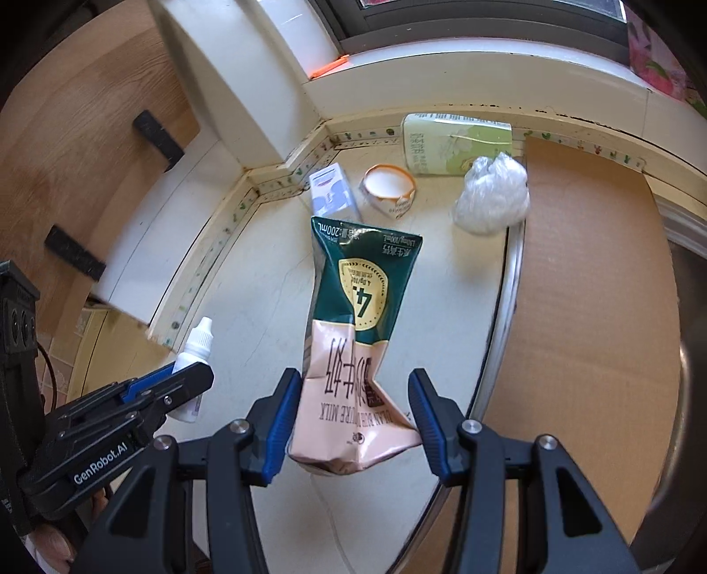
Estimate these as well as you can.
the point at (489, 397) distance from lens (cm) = 14
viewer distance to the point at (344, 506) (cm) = 15
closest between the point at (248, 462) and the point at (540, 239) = point at (248, 462)
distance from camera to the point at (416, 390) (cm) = 10
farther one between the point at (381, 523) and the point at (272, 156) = point at (272, 156)
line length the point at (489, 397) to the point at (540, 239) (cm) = 13
